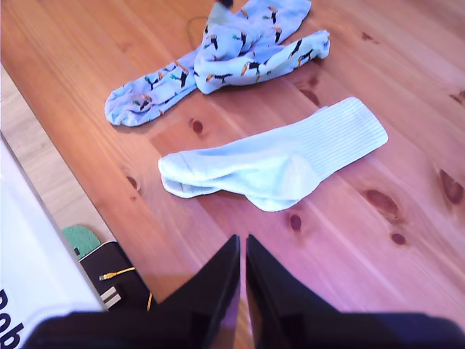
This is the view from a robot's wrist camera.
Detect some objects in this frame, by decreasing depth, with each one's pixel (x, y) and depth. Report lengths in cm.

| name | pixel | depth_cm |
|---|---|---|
| green fabric item | [83, 241] | 110.5 |
| light blue sock | [242, 48] | 42.1 |
| light blue sock | [275, 169] | 32.5 |

